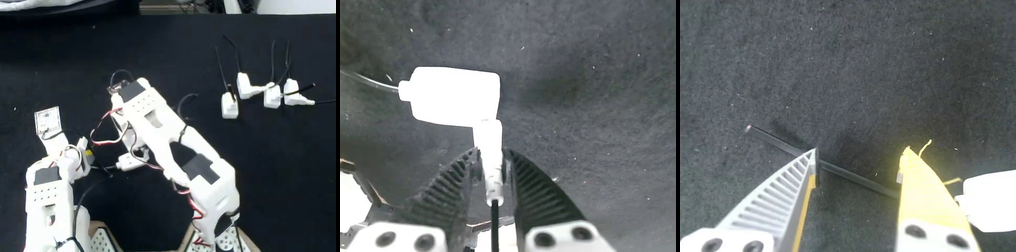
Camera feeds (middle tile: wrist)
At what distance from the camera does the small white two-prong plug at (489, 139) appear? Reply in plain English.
The small white two-prong plug at (489, 139) appears at a camera distance of 12.7 centimetres.
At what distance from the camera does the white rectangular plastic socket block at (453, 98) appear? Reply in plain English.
The white rectangular plastic socket block at (453, 98) appears at a camera distance of 13.4 centimetres.
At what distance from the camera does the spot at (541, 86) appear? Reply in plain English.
The spot at (541, 86) appears at a camera distance of 14.4 centimetres.
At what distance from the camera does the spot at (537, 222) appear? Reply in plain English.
The spot at (537, 222) appears at a camera distance of 8.2 centimetres.
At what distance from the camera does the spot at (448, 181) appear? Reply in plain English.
The spot at (448, 181) appears at a camera distance of 10.1 centimetres.
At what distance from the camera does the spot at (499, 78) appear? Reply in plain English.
The spot at (499, 78) appears at a camera distance of 14.0 centimetres.
